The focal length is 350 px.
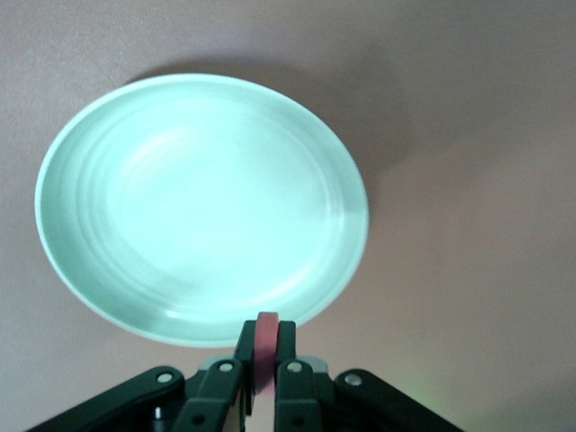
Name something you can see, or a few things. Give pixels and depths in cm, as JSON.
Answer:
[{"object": "red letter", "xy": [265, 351], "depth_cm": 13.3}, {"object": "mint green plate", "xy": [91, 144], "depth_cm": 19.6}]

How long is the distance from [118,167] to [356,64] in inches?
6.12

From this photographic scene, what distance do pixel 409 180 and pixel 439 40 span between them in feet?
0.294

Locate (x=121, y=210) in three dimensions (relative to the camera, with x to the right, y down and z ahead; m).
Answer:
(-0.111, -0.006, 0.227)

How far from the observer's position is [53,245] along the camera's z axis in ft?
0.691

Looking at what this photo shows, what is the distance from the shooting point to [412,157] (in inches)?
9.34

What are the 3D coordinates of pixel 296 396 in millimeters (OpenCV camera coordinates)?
(2, 50, 98)

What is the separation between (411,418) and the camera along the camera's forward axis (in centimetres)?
9.2

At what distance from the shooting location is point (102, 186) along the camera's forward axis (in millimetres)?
216

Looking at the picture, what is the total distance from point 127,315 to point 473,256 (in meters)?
0.280

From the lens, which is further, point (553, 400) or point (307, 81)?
point (553, 400)

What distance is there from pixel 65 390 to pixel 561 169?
0.459 meters

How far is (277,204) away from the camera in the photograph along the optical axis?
236 mm

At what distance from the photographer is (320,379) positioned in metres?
0.119

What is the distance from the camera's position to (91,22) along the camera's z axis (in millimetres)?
174

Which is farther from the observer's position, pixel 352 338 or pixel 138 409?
pixel 352 338

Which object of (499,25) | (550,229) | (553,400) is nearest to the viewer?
(499,25)

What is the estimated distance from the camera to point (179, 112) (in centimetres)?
19.7
